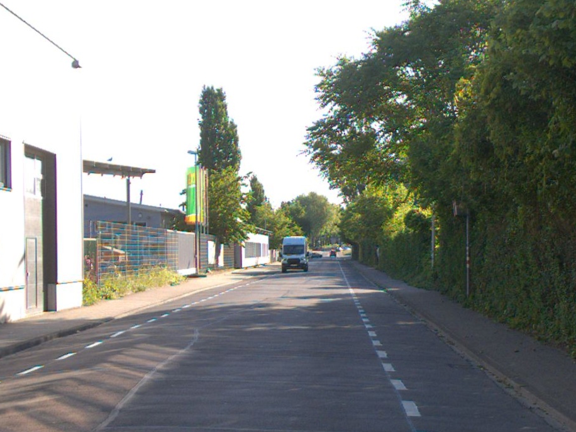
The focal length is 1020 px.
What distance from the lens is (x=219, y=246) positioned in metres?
74.7

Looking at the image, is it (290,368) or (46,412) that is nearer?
(46,412)

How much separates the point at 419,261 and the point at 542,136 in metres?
37.6

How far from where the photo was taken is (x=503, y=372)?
13.2m

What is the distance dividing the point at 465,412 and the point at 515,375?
3.54 metres

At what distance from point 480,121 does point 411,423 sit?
9038 mm

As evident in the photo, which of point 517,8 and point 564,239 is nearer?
point 517,8

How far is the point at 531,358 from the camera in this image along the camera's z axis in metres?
14.0

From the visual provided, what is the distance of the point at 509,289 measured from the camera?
73.8 feet

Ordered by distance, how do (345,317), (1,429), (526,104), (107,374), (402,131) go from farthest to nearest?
(402,131), (345,317), (526,104), (107,374), (1,429)

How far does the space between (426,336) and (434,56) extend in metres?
13.1

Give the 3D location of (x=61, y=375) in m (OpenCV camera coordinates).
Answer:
(-2.71, 1.83, 12.32)

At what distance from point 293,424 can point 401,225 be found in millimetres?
51680

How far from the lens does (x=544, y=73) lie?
11180 millimetres

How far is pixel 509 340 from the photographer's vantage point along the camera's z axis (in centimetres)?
1650

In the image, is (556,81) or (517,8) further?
(556,81)

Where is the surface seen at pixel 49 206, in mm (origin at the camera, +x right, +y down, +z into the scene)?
(-6756, -243, 29448)

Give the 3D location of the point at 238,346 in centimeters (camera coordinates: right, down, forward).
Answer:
(-74, 188, 1536)

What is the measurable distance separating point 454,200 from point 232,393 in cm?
2033

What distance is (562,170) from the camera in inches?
557

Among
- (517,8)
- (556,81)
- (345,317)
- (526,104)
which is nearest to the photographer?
(517,8)

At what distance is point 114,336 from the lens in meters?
18.5

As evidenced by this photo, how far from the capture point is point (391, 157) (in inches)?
1286
